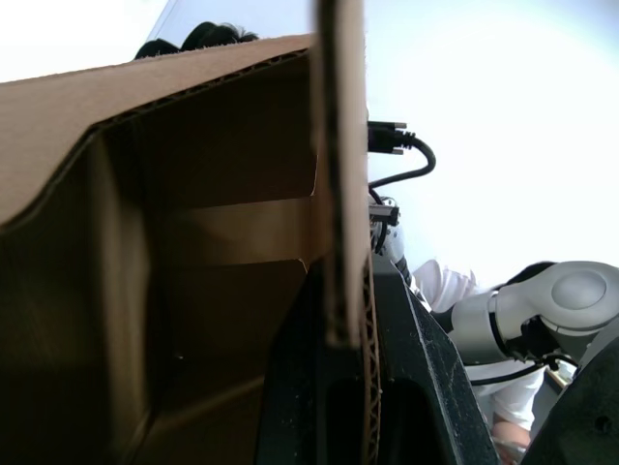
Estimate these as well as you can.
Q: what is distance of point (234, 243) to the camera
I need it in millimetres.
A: 150mm
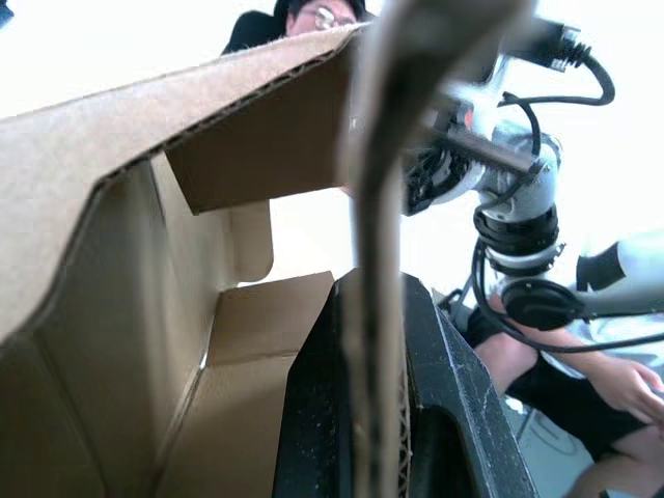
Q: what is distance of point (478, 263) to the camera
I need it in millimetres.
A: 379mm
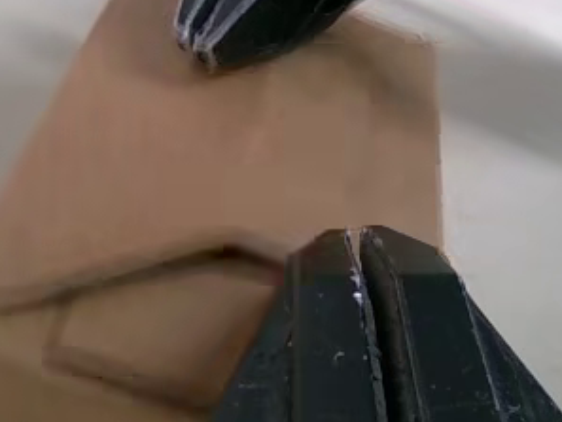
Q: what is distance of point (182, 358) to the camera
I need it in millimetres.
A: 89mm
